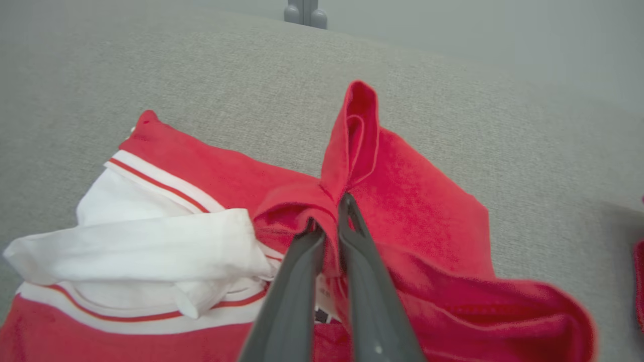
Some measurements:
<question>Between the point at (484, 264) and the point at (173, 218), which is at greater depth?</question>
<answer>point at (484, 264)</answer>
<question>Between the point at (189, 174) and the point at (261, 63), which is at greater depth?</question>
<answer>point at (261, 63)</answer>
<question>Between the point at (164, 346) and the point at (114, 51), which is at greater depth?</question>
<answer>point at (114, 51)</answer>
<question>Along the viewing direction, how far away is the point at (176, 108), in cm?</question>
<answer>22.8</answer>
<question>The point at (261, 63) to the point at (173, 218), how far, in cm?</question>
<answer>19.8</answer>
